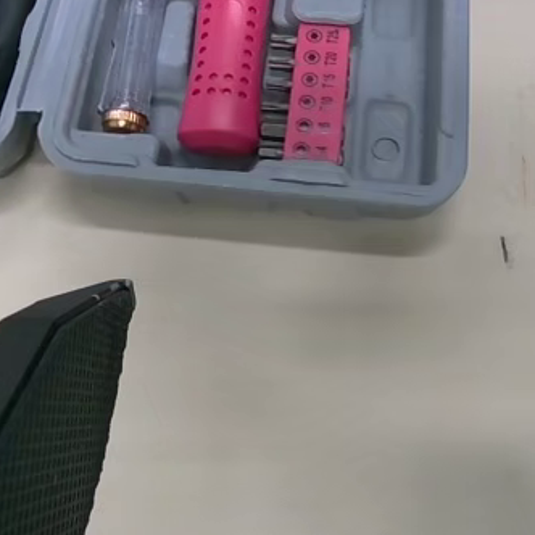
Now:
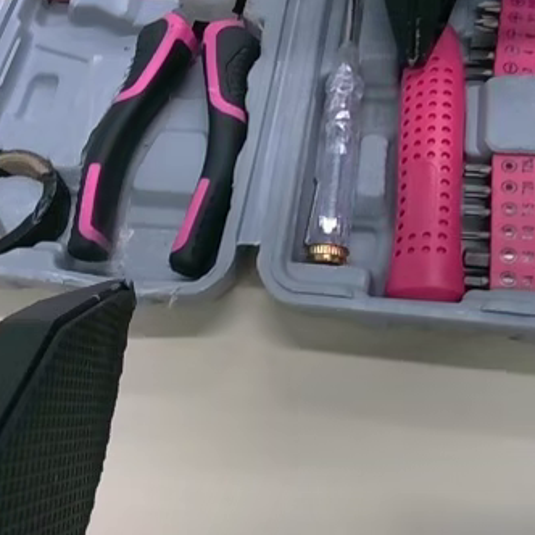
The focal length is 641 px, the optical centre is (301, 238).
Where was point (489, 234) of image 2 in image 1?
[288, 105]
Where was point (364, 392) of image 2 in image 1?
[156, 269]
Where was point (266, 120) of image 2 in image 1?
out of view
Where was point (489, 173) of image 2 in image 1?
[294, 43]
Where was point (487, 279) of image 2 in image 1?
[281, 150]
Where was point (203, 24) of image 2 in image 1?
out of view
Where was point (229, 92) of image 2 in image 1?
out of view
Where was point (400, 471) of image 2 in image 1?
[187, 346]
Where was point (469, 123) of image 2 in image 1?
out of view
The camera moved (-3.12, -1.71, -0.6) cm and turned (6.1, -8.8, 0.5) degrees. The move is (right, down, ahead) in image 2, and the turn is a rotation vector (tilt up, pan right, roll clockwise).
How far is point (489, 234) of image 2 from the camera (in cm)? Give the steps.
Match in image 1: (288, 105)
Lens distortion: small
Corrected for the turn = (288, 105) rotated by (-6.1, 8.8, -0.5) degrees = (386, 174)
Parallax in x = 386 − 489 = -103 px
Pixels from centre = 386 − 301 = 85 px
Depth = (focal length × move right − pixels from centre × move ahead) / parallax = (641 × (-3.12) − 85 × (-0.6)) / (-103) = (-1999.92 − (-51)) / (-103) = -1948.92 / (-103) = 18.9 cm
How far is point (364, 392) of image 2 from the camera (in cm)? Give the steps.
Match in image 1: (156, 269)
Lens distortion: small
Corrected for the turn = (156, 269) rotated by (-6.1, 8.8, -0.5) degrees = (256, 338)
Parallax in x = 256 − 364 = -108 px
Pixels from centre = 256 − 301 = -45 px
Depth = (focal length × move right − pixels from centre × move ahead) / parallax = (641 × (-3.12) − (-45) × (-0.6)) / (-108) = (-1999.92 − 27) / (-108) = -2026.92 / (-108) = 18.8 cm
